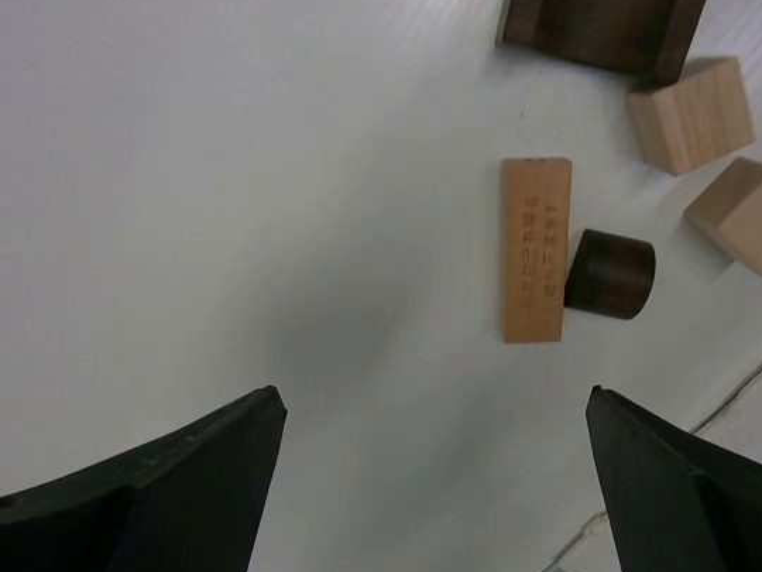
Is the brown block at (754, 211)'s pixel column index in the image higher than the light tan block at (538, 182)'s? yes
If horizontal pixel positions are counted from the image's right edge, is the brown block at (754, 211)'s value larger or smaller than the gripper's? smaller
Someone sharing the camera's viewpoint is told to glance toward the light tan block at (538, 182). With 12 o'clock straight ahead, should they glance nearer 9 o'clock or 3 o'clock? 3 o'clock
